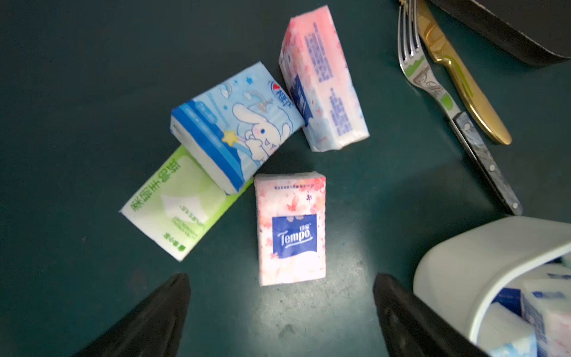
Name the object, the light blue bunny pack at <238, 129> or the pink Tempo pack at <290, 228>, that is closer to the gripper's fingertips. the pink Tempo pack
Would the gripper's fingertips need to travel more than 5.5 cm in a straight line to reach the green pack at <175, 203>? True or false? true
